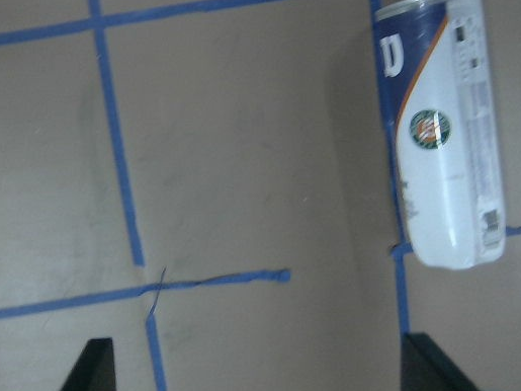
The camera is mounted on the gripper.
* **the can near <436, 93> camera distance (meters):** 0.35
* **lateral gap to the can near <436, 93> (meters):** right 0.15
